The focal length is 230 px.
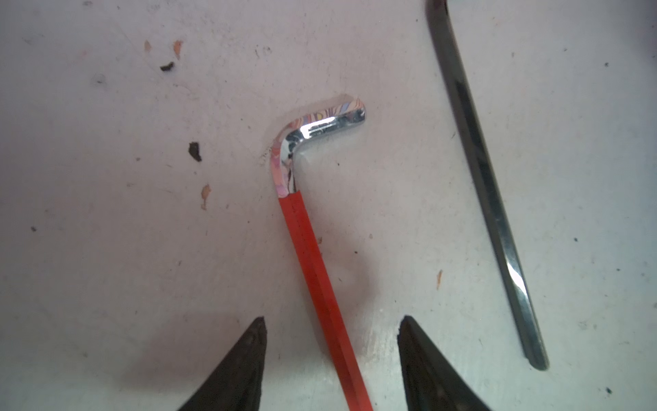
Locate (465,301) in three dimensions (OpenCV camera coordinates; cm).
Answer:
(7.2, 5.0, 12.3)

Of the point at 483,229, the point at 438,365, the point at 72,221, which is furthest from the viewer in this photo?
the point at 483,229

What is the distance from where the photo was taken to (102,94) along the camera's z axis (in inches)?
3.93

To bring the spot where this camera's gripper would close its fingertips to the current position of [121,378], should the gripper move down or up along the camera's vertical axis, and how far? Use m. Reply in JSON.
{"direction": "down", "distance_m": 0.020}

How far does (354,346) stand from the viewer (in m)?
0.114

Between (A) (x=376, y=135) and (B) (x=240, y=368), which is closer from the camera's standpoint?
(B) (x=240, y=368)

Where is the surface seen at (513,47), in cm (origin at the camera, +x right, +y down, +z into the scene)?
(10.3, -8.1, 13.0)

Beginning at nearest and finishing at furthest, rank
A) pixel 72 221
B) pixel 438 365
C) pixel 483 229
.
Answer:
1. pixel 438 365
2. pixel 72 221
3. pixel 483 229

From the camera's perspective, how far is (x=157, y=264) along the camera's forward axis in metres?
0.102

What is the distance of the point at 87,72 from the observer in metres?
0.099

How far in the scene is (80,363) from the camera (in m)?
0.097

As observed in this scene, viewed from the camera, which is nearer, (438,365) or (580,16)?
(438,365)

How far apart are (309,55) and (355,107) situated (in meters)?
0.033

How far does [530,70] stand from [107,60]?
214 mm

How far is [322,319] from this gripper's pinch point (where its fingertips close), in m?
0.011

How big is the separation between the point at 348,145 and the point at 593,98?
0.500 feet

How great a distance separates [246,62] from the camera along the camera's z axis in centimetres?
10.9

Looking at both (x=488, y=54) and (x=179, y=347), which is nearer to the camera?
(x=179, y=347)

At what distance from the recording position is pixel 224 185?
10.6cm

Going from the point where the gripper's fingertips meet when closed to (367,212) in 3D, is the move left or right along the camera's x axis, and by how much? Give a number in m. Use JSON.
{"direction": "right", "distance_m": 0.019}

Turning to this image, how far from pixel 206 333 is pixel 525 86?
0.206 m

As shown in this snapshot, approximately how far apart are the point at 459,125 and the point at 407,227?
5.8 centimetres

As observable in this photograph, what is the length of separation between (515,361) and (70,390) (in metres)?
0.213

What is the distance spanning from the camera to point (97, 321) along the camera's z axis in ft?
0.322

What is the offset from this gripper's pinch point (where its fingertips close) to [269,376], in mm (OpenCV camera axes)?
(-28, 26, 14)

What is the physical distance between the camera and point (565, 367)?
13.1 cm

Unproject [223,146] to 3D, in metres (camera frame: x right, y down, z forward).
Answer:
(-0.050, -0.024, 0.107)
